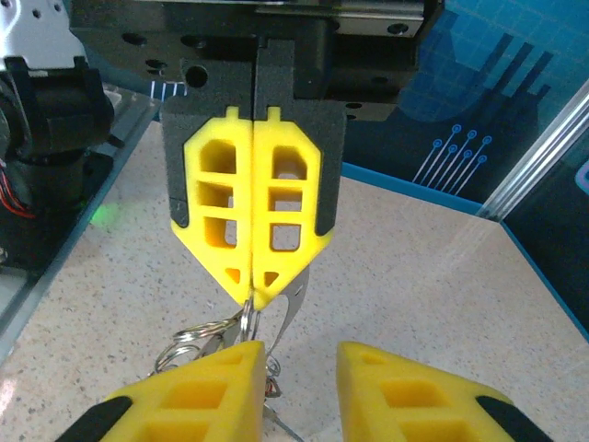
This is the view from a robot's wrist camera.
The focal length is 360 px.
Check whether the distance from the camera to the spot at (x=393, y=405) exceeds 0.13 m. No.
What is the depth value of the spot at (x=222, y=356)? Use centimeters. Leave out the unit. 8.0
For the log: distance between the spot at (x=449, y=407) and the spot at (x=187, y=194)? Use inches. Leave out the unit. 3.3
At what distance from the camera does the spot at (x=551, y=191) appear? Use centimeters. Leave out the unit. 70.9
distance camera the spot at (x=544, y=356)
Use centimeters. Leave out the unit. 47.8
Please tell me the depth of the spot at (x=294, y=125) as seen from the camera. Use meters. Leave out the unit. 0.100
